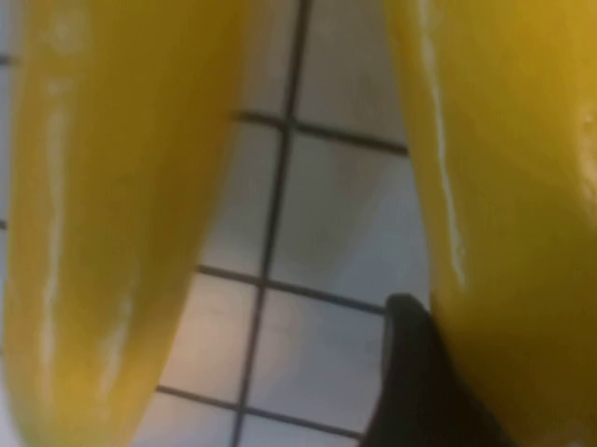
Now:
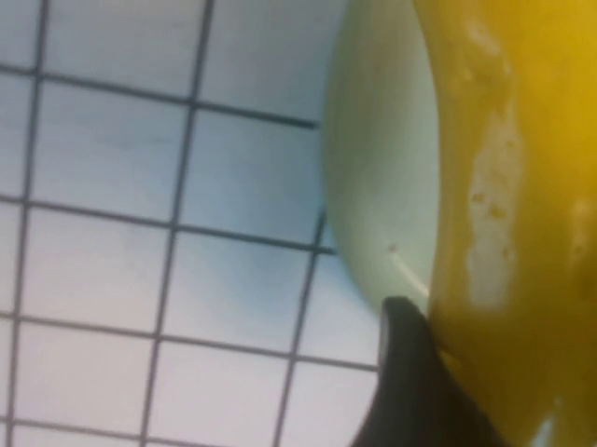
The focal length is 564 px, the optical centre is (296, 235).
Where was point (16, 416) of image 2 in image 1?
out of view
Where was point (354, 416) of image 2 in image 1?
out of view
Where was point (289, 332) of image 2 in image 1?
out of view
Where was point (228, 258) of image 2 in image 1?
out of view
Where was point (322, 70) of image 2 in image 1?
out of view
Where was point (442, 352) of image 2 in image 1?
on the gripper
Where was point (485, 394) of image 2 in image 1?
on the gripper
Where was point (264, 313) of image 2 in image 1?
out of view
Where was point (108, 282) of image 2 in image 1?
out of view
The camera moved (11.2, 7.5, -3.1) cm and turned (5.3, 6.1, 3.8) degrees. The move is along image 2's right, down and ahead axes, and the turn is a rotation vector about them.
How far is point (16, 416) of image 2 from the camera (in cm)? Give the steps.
Same point in image 1: out of view, so can't triangulate
Depth ≈ 20.6 cm
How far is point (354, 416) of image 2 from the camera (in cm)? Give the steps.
Same point in image 1: out of view, so can't triangulate
Depth ≈ 20.7 cm
